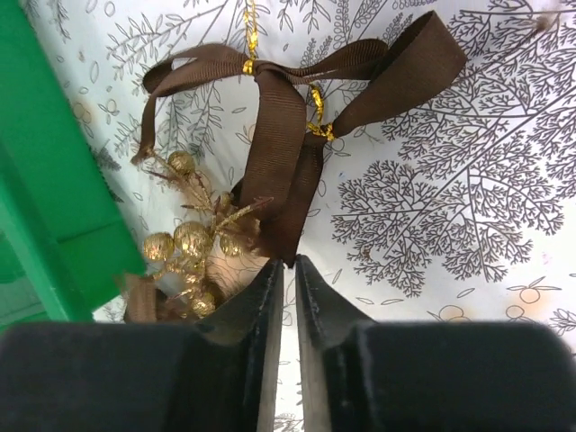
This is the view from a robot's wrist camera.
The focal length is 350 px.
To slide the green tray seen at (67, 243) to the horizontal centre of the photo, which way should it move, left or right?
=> right
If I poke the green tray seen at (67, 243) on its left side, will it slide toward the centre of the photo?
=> yes
